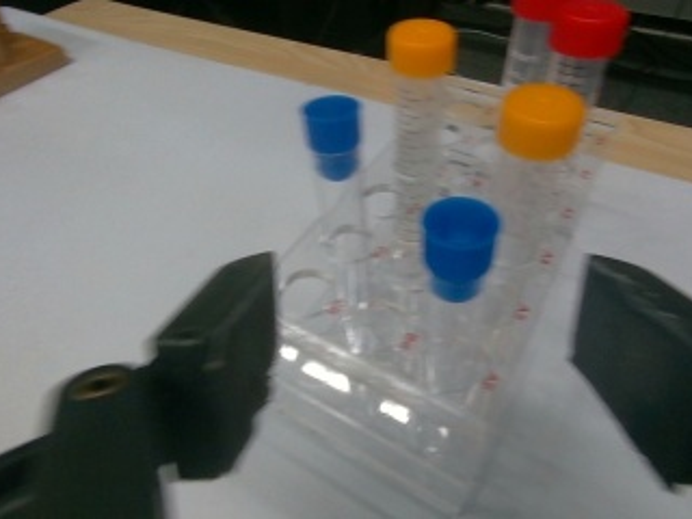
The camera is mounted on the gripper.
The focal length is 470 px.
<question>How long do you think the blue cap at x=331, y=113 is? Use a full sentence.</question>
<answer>The actual length of the blue cap at x=331, y=113 is close to 2.2cm.</answer>
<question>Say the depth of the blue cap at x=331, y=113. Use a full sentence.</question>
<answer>The estimated depth of the blue cap at x=331, y=113 from the camera is 12.4cm.</answer>
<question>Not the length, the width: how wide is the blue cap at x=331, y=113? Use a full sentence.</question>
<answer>A grasp on the blue cap at x=331, y=113 requires a jaw opening of about 1.4cm.</answer>
